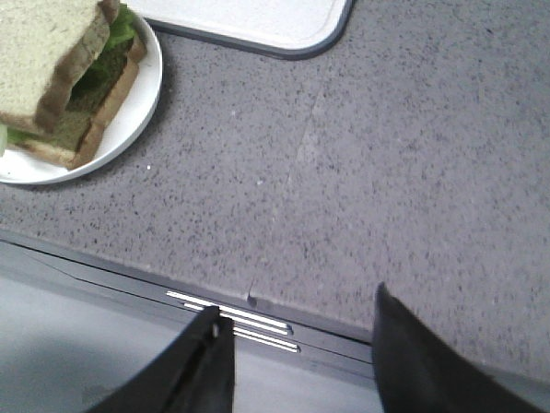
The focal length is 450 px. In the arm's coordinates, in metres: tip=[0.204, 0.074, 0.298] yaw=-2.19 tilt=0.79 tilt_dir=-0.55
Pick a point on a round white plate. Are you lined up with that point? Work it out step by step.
Round white plate: pixel (19, 168)
Going straight down, the gripper lands at: (336, 411)
Offset right in the picture ≈ -0.230 m
Offset up in the picture ≈ 0.162 m
Picture right, in the arm's axes = (cos(yaw), sin(yaw)) = (cos(-2.19), sin(-2.19)) = (-0.580, -0.814)
Picture up, in the arm's axes = (-sin(yaw), cos(yaw)) = (0.814, -0.580)
Move = offset right × picture right + offset up × picture up = -0.230 × (-0.580, -0.814) + 0.162 × (0.814, -0.580) = (0.265, 0.093) m
Target = tip + move = (0.204, 0.074) + (0.265, 0.093) = (0.469, 0.167) m
Length of the move = √(0.265² + 0.093²) = 0.281 m
Lined up (within 0.02 m)? 0.281 ≥ 0.02, so no
